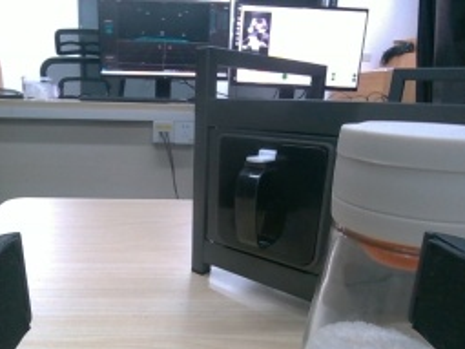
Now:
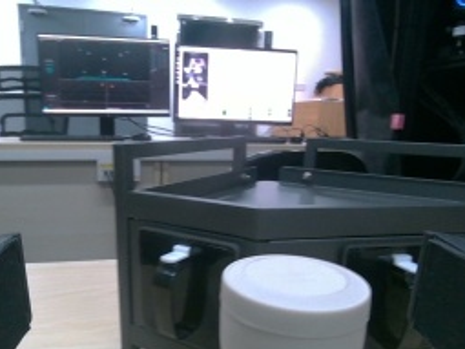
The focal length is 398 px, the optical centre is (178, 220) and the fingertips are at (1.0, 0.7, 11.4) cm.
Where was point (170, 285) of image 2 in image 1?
[255, 189]
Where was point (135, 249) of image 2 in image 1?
[214, 160]
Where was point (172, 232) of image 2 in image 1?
[257, 137]
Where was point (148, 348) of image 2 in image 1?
[221, 265]
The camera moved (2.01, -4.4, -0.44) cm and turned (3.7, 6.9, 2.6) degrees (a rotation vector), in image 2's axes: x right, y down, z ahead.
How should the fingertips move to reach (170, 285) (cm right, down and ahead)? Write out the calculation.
Match in image 1: (255, 189)
Lens distortion: small
With the camera's turn undone = (255, 189) rotated by (-3.7, -6.9, -2.6) degrees = (205, 213)
Parallax in y = 213 - 285 = -72 px
Pixels from centre = 213 - 220 = -7 px
Depth = (focal length * move down - pixels from centre * move ahead) / parallax = (398 * (-4.4) - (-7) * (-0.44)) / (-72) = (-1751.2 - 3.08) / (-72) = -1754.28 / (-72) = 24.4 cm
Right of the camera = (x - centre x) * depth / focal length = (170 - 178) * 24.4 / 398 = -0.5 cm
Down from the camera = (y - centre y) * depth / focal length = (285 - 220) * 24.4 / 398 = 4.0 cm
Offset = (right, down, depth) - fingertips = (-0.5, 4.0, 24.4) - (1.0, 0.7, 11.4) = (-1.5, 3.3, 13.0) cm
Is that point where the fingertips would close? no
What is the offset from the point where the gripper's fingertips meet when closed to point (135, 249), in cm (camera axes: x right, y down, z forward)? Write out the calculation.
Match in image 1: (214, 160)
Lens distortion: small
With the camera's turn undone = (214, 160) rotated by (-3.7, -6.9, -2.6) degrees = (164, 186)
Parallax in y = 186 - 249 = -63 px
Pixels from centre = 186 - 220 = -34 px
Depth = (focal length * move down - pixels from centre * move ahead) / parallax = (398 * (-4.4) - (-34) * (-0.44)) / (-63) = (-1751.2 - 14.96) / (-63) = -1766.16 / (-63) = 28.0 cm
Right of the camera = (x - centre x) * depth / focal length = (135 - 178) * 28.0 / 398 = -3.0 cm
Down from the camera = (y - centre y) * depth / focal length = (249 - 220) * 28.0 / 398 = 2.0 cm
Offset = (right, down, depth) - fingertips = (-3.0, 2.0, 28.0) - (1.0, 0.7, 11.4) = (-4.0, 1.3, 16.6) cm
Is that point where the fingertips would close? no
